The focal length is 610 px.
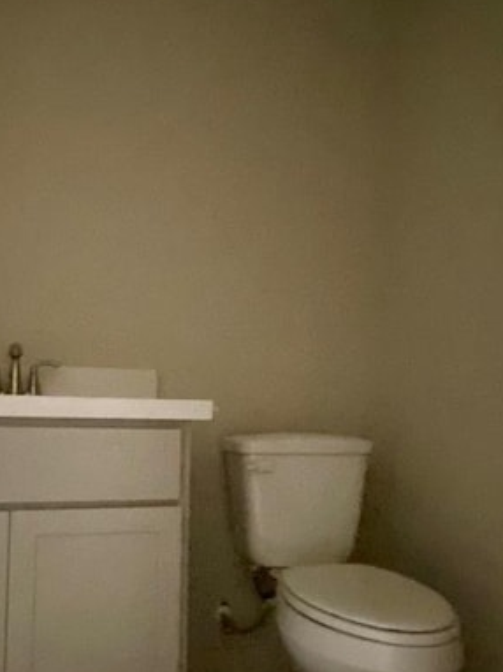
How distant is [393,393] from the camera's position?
77.9 inches

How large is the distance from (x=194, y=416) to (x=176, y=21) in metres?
1.30

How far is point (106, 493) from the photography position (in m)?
1.15

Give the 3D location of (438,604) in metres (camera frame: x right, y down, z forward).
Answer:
(0.38, 0.57, 1.27)

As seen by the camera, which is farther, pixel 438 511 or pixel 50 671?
pixel 438 511

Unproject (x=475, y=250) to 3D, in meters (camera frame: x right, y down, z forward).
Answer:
(0.57, -0.20, 1.75)

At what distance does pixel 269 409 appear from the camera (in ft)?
6.25

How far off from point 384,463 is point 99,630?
1.12 m

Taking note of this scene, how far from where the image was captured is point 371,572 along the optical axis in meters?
1.47

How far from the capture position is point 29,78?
175cm

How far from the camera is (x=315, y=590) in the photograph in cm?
130

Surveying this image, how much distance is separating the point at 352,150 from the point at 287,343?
664mm

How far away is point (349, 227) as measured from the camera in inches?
82.1

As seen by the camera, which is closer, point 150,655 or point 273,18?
point 150,655

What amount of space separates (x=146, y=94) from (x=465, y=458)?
1.37 m

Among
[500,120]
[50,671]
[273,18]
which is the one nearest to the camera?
[50,671]

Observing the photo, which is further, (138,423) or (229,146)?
(229,146)

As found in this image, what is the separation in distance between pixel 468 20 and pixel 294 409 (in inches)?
45.7

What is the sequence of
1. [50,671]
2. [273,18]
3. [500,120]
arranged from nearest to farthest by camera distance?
[50,671], [500,120], [273,18]

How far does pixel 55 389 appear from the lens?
5.30 feet

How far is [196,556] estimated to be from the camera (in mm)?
1734

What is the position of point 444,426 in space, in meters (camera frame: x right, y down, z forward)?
(0.53, 0.27, 1.77)

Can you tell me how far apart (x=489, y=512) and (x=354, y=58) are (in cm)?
146
